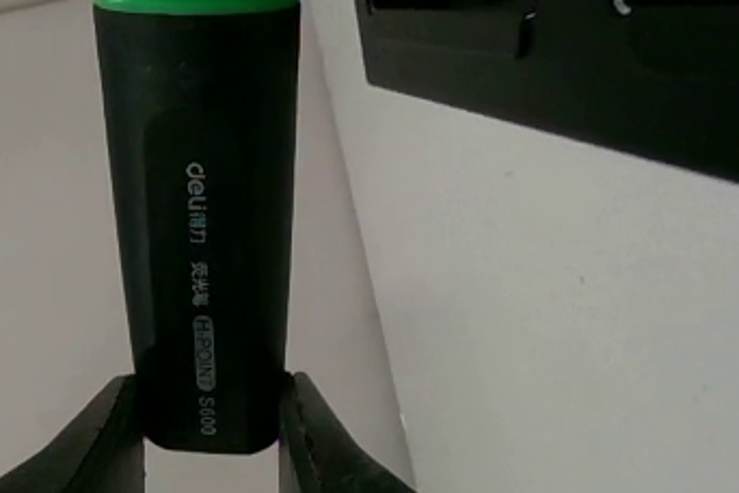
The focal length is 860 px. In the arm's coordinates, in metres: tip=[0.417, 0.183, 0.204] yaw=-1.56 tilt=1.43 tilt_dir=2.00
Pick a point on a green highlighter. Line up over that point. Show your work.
Green highlighter: pixel (193, 78)
Spot straight below the gripper: right of the image
Error right in the image ~ -0.032 m
Error up in the image ~ 0.049 m
Image right, in the arm's axes = (cos(yaw), sin(yaw)) = (cos(-1.56), sin(-1.56)) = (0.011, -1.000)
Image up, in the arm's axes = (-sin(yaw), cos(yaw)) = (1.000, 0.011)
Move = error right * image right + error up * image up = -0.032 * (0.011, -1.000) + 0.049 * (1.000, 0.011) = (0.049, 0.033) m
New position = tip + move = (0.417, 0.183) + (0.049, 0.033) = (0.466, 0.216) m
Distance to move = sqrt(0.049**2 + 0.033**2) = 0.059 m
Already lined up (within 0.02 m)? 0.059 >= 0.02, so no
